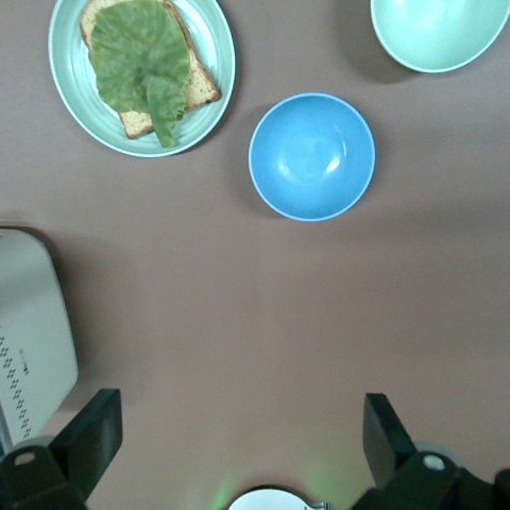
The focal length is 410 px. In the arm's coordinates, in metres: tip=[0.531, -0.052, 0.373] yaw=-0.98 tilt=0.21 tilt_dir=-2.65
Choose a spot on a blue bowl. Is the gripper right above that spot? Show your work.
Blue bowl: at (311, 148)
Going straight down, the gripper lands at: (266, 220)
Error right in the image ≈ 0.055 m
Error up in the image ≈ 0.089 m
Image right, in the arm's axes = (cos(yaw), sin(yaw)) = (cos(-0.98), sin(-0.98)) = (0.557, -0.830)
Image up, in the arm's axes = (-sin(yaw), cos(yaw)) = (0.830, 0.557)
Move = error right * image right + error up * image up = 0.055 * (0.557, -0.830) + 0.089 * (0.830, 0.557) = (0.105, 0.004) m
Goal = tip + move = (0.531, -0.052) + (0.105, 0.004) = (0.636, -0.048) m
Length of the move = sqrt(0.105^2 + 0.004^2) = 0.105 m
Lined up (within 0.02 m)? 0.105 >= 0.02, so no
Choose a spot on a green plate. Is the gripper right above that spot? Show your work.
Green plate: at (203, 16)
Going straight down, the gripper lands at: (266, 220)
Error right in the image ≈ -0.063 m
Error up in the image ≈ 0.228 m
Image right, in the arm's axes = (cos(yaw), sin(yaw)) = (cos(-0.98), sin(-0.98)) = (0.557, -0.830)
Image up, in the arm's axes = (-sin(yaw), cos(yaw)) = (0.830, 0.557)
Move = error right * image right + error up * image up = -0.063 * (0.557, -0.830) + 0.228 * (0.830, 0.557) = (0.154, 0.179) m
Goal = tip + move = (0.531, -0.052) + (0.154, 0.179) = (0.685, 0.127) m
Length of the move = sqrt(0.154^2 + 0.179^2) = 0.236 m
Lined up (within 0.02 m)? 0.236 >= 0.02, so no
